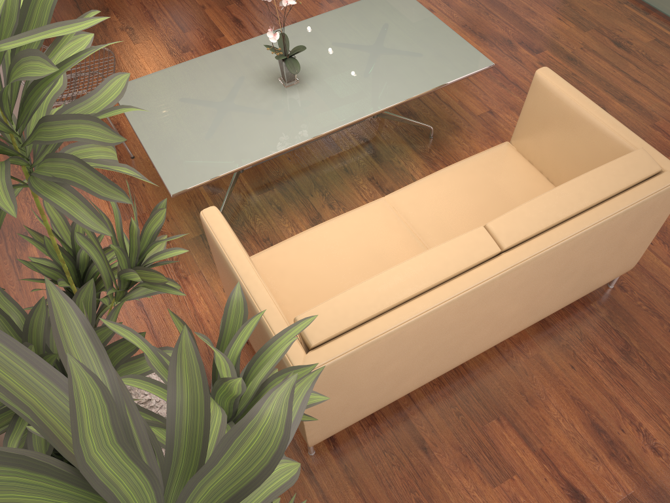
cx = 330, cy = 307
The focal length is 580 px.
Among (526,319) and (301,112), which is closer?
(526,319)

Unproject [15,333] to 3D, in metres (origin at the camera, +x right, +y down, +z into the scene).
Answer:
(-0.74, 0.06, 1.35)

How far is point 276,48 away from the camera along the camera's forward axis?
298cm

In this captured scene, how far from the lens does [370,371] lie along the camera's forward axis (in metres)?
2.10

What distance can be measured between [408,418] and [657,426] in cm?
110

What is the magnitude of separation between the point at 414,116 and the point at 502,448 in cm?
224

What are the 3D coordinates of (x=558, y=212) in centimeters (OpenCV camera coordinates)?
(86, -36, 218)

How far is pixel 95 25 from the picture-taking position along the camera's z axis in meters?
4.48

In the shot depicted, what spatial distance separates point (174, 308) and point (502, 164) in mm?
1825

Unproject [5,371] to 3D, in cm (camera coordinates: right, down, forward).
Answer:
(-29, 6, 52)

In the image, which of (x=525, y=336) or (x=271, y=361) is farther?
(x=525, y=336)

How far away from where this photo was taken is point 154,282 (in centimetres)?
165

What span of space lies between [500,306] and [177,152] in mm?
1697

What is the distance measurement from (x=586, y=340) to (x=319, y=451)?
140 cm

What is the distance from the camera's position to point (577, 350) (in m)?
2.78

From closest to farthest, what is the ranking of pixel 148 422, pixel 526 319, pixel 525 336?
pixel 148 422, pixel 526 319, pixel 525 336

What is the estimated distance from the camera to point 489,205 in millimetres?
2745

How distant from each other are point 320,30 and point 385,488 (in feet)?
8.38

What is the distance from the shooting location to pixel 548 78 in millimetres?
2664

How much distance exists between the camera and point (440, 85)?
3036 mm

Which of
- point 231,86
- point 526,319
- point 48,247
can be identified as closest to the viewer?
point 48,247

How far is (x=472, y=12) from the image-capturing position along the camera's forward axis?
439 centimetres

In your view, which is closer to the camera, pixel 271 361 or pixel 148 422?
pixel 148 422
